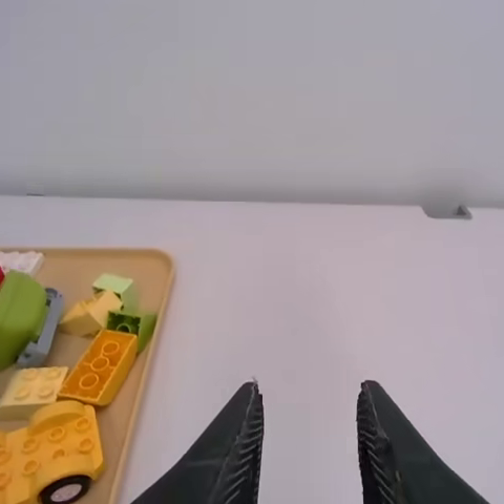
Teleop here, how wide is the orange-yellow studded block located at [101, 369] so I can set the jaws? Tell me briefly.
I'd put it at 1.5 in.
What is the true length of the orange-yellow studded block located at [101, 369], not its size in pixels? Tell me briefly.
Best guess, 2.4 in.
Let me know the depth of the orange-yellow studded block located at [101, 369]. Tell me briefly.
About 12.9 in from the camera.
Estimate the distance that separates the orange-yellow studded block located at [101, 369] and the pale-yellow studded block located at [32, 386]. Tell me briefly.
About 1.9 in.
